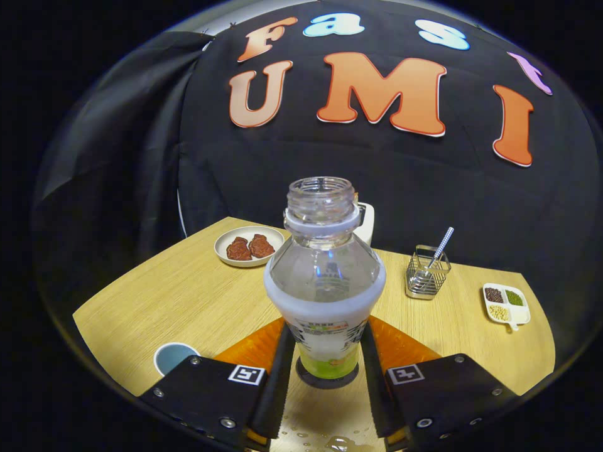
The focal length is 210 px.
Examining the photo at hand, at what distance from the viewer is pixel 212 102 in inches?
26.73

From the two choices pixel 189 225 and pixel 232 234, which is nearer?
pixel 232 234

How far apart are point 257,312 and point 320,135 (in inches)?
21.27

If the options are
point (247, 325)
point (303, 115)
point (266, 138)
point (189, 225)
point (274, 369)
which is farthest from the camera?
point (189, 225)

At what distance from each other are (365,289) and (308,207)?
48mm

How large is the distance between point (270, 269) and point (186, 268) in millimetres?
446

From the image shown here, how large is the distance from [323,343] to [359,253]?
0.06m

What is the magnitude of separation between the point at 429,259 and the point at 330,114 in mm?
508

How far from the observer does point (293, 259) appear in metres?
0.09

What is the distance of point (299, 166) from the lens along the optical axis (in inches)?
24.51

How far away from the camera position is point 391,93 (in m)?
0.40

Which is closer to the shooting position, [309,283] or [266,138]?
[309,283]

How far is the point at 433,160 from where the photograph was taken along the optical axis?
1.404ft

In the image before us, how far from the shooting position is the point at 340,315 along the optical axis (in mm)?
79

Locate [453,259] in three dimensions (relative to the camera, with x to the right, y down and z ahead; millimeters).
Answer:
(462, 116, 497)

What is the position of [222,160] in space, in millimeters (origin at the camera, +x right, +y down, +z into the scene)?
(-333, -310, 772)

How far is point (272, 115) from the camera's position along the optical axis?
588 millimetres

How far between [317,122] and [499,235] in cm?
67.0

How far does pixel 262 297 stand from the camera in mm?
378

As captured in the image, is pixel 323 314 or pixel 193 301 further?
pixel 193 301

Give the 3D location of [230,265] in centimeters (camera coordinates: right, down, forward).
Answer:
(-17.4, 10.8, 47.2)

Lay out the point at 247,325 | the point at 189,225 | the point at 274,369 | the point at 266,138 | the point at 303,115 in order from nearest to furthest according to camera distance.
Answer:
1. the point at 274,369
2. the point at 247,325
3. the point at 303,115
4. the point at 266,138
5. the point at 189,225

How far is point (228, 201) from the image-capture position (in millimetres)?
845
